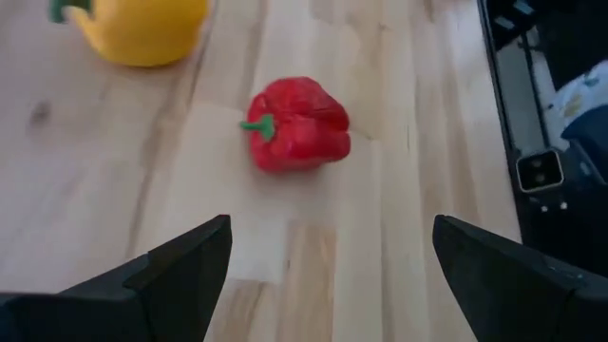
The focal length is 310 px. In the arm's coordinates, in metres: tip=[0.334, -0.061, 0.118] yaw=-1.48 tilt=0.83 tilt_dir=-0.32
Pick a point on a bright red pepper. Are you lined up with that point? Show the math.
Bright red pepper: pixel (296, 125)
Going straight down, the gripper lands at: (249, 264)
Gap right in the image ≈ 0.010 m
Gap up in the image ≈ 0.080 m
Image right, in the arm's axes = (cos(yaw), sin(yaw)) = (cos(-1.48), sin(-1.48)) = (0.091, -0.996)
Image up, in the arm's axes = (-sin(yaw), cos(yaw)) = (0.996, 0.091)
Move = gap right · image right + gap up · image up = 0.010 · (0.091, -0.996) + 0.080 · (0.996, 0.091) = (0.081, -0.003) m
New position = tip + move = (0.334, -0.061) + (0.081, -0.003) = (0.415, -0.064) m
Length of the move = √(0.081² + (-0.003)²) = 0.081 m
Lined up (within 0.02 m)? 0.081 ≥ 0.02, so no
